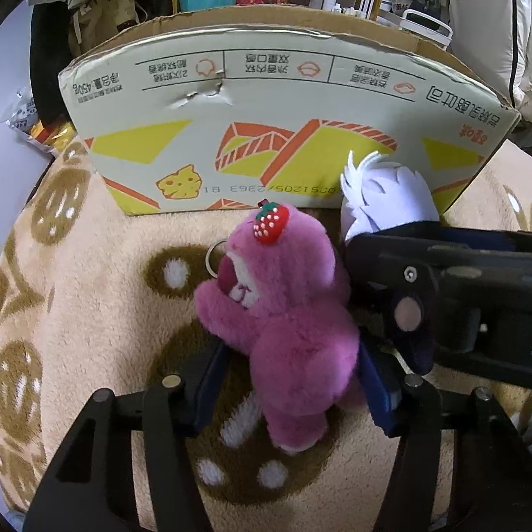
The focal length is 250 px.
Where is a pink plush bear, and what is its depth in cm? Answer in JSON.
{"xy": [291, 327], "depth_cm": 9.2}
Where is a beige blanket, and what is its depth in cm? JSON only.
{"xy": [91, 287], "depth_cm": 12.9}
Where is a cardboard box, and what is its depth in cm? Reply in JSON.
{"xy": [278, 134], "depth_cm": 10.6}
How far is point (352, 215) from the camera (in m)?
0.100
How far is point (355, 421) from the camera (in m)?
0.120
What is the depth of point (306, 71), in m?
0.076
